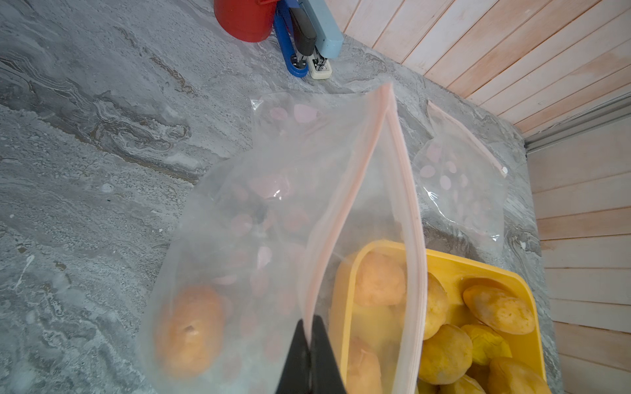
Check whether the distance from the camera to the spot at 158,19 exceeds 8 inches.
Yes

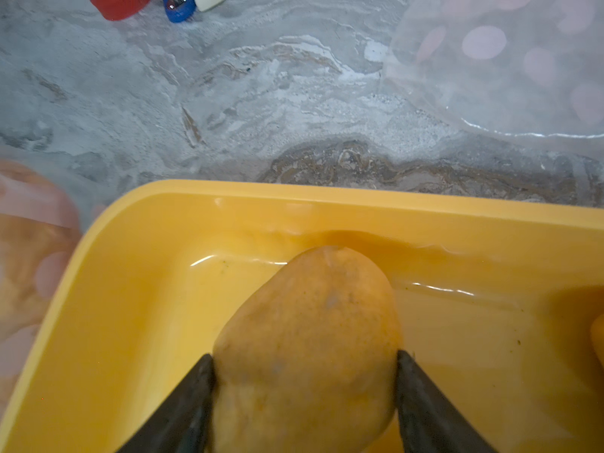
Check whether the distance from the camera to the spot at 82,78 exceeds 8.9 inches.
Yes

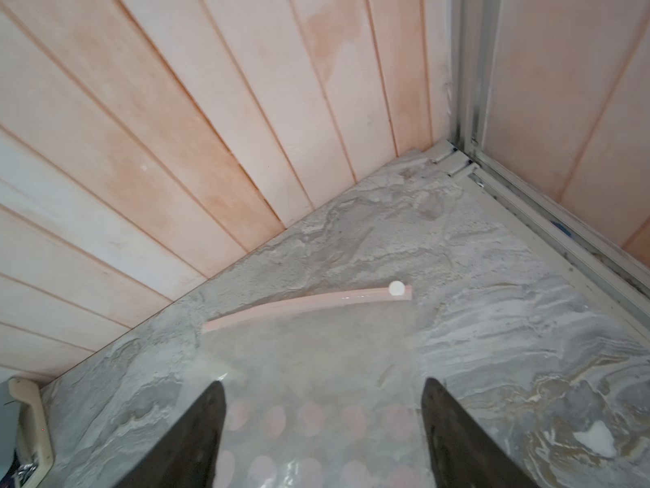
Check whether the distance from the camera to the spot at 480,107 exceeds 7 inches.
Yes

